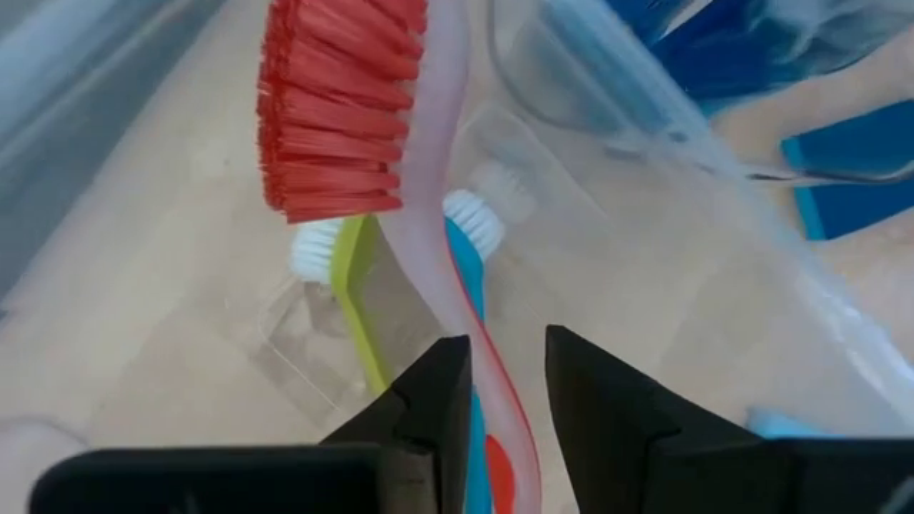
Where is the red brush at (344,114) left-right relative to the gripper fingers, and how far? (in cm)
3.5 centimetres left or so.
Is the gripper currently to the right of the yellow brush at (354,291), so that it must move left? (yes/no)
Yes.
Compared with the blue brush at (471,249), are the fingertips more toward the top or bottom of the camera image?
The fingertips are closer to the bottom edge than the blue brush at (471,249).
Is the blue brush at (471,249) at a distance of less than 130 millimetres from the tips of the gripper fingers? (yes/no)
Yes.
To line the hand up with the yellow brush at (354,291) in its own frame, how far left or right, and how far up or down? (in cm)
Move the gripper 6.2 centimetres left and 3.6 centimetres down.
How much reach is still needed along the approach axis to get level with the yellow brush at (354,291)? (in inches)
4.4 inches ahead.
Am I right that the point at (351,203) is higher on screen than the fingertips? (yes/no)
Yes.
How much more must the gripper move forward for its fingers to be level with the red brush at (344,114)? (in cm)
0.8 centimetres more.
